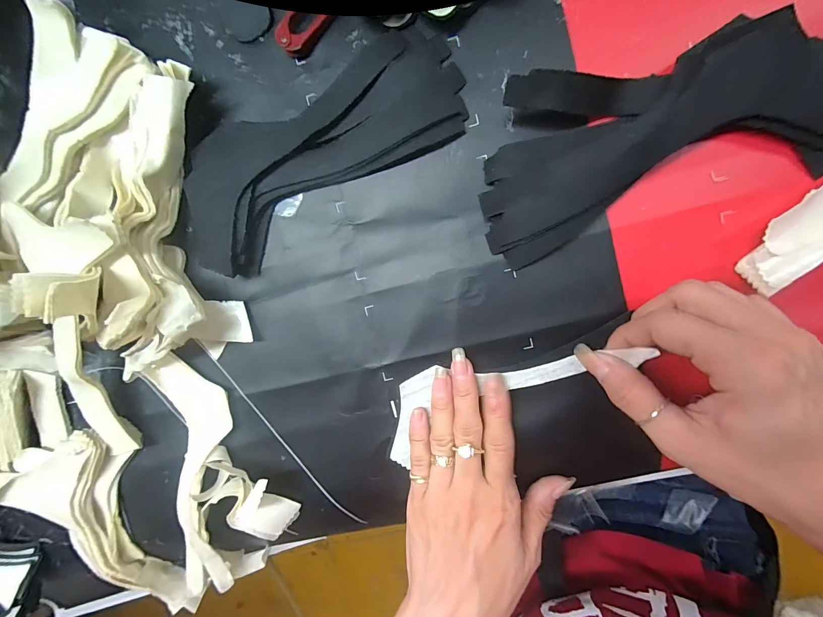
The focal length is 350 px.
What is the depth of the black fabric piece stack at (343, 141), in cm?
22.2
